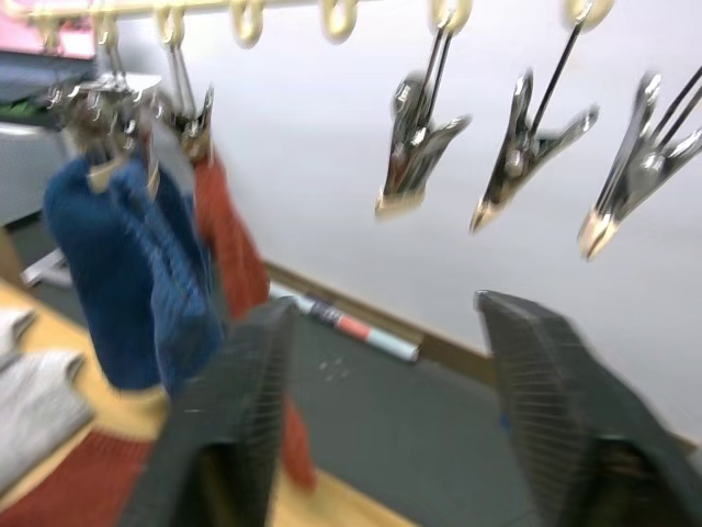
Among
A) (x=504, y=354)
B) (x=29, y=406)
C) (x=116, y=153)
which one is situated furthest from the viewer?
(x=29, y=406)

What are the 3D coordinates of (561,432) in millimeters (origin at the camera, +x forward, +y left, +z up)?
(65, -32, -26)

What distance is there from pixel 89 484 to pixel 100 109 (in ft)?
0.689

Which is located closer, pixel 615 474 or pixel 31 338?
pixel 615 474

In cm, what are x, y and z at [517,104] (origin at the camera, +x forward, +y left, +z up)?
(19.0, -7.4, 6.9)

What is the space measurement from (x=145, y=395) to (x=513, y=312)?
0.291 metres

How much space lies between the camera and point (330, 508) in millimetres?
254

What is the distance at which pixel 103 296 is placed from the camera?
0.239 meters

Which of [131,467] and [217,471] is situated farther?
[131,467]

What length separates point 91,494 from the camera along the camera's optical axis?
243mm

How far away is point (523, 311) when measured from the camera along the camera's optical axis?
0.086 m

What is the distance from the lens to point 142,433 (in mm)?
281

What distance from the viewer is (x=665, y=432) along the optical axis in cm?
6.2

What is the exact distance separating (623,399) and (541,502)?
0.022 m

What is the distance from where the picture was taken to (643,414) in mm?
63

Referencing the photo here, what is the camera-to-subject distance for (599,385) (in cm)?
6.6

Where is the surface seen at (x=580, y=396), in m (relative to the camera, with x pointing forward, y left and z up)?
(0.064, -0.034, -0.020)

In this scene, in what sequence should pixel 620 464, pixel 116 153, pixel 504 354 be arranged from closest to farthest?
pixel 620 464 < pixel 504 354 < pixel 116 153

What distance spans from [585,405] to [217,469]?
5.4 cm

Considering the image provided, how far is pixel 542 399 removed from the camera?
0.229 ft

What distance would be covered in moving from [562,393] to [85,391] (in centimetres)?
33.0

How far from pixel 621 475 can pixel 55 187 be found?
9.67 inches
